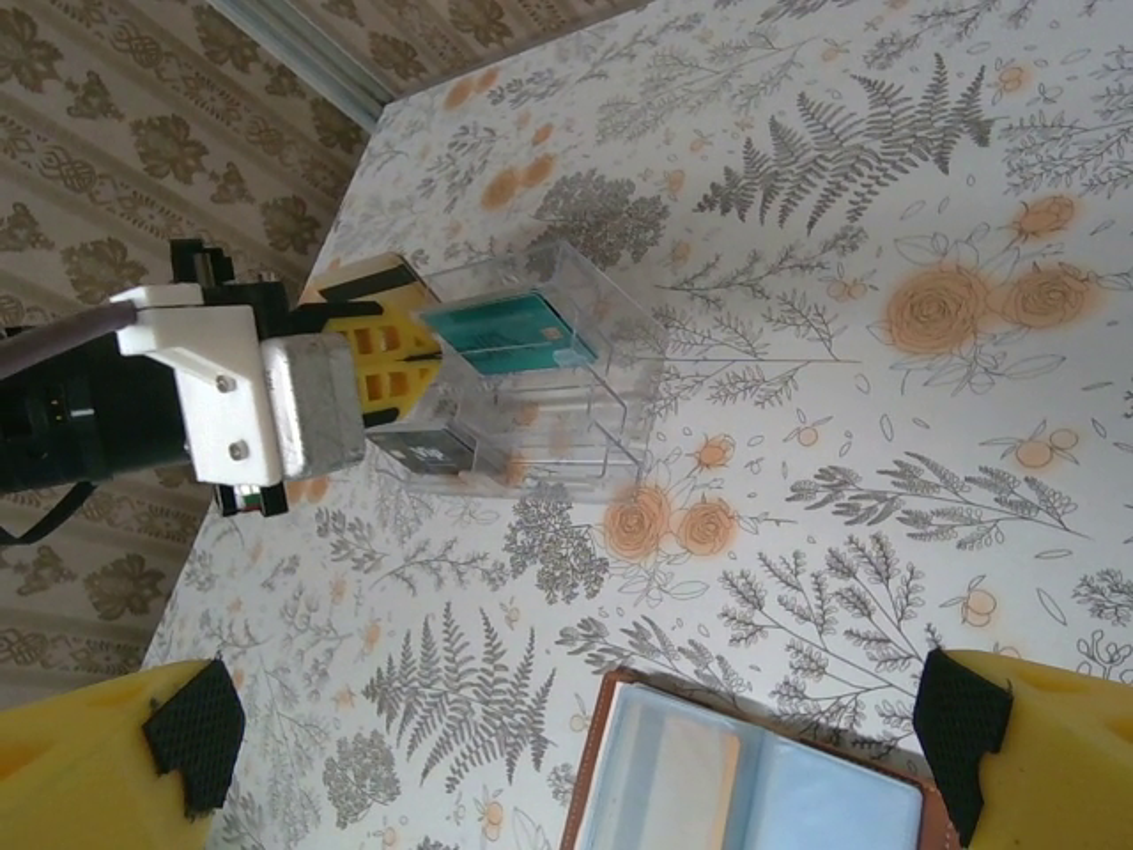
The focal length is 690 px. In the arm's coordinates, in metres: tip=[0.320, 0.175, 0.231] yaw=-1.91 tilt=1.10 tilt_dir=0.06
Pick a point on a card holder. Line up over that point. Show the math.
Card holder: pixel (779, 797)
Spot straight below the gripper: (946, 762)
Offset right in the picture ~ -0.060 m
Offset up in the picture ~ -0.010 m
Picture right, in the arm's axes = (cos(yaw), sin(yaw)) = (cos(-1.91), sin(-1.91)) = (-0.333, -0.943)
Picture up, in the arm's axes = (-sin(yaw), cos(yaw)) = (0.943, -0.333)
Move = offset right * picture right + offset up * picture up = -0.060 * (-0.333, -0.943) + (-0.010) * (0.943, -0.333) = (0.011, 0.060) m
New position = tip + move = (0.320, 0.175) + (0.011, 0.060) = (0.331, 0.235) m
Distance to move = sqrt(0.011**2 + 0.060**2) = 0.061 m
Lined up already (within 0.02 m)? 0.061 >= 0.02, so no
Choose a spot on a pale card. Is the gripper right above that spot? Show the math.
Pale card: pixel (680, 780)
Spot straight below the gripper: (946, 762)
Offset right in the picture ~ -0.101 m
Offset up in the picture ~ -0.002 m
Picture right, in the arm's axes = (cos(yaw), sin(yaw)) = (cos(-1.91), sin(-1.91)) = (-0.333, -0.943)
Picture up, in the arm's axes = (-sin(yaw), cos(yaw)) = (0.943, -0.333)
Move = offset right * picture right + offset up * picture up = -0.101 * (-0.333, -0.943) + (-0.002) * (0.943, -0.333) = (0.032, 0.096) m
New position = tip + move = (0.320, 0.175) + (0.032, 0.096) = (0.352, 0.271) m
Distance to move = sqrt(0.032**2 + 0.096**2) = 0.101 m
Lined up (within 0.02 m)? 0.101 >= 0.02, so no
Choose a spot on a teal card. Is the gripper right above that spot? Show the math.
Teal card: pixel (503, 326)
Spot straight below the gripper: (946, 762)
Offset right in the picture ~ -0.138 m
Offset up in the picture ~ 0.206 m
Picture right, in the arm's axes = (cos(yaw), sin(yaw)) = (cos(-1.91), sin(-1.91)) = (-0.333, -0.943)
Picture up, in the arm's axes = (-sin(yaw), cos(yaw)) = (0.943, -0.333)
Move = offset right * picture right + offset up * picture up = -0.138 * (-0.333, -0.943) + 0.206 * (0.943, -0.333) = (0.240, 0.062) m
New position = tip + move = (0.320, 0.175) + (0.240, 0.062) = (0.560, 0.237) m
Distance to move = sqrt(0.240**2 + 0.062**2) = 0.248 m
Lined up (within 0.02 m)? 0.248 >= 0.02, so no
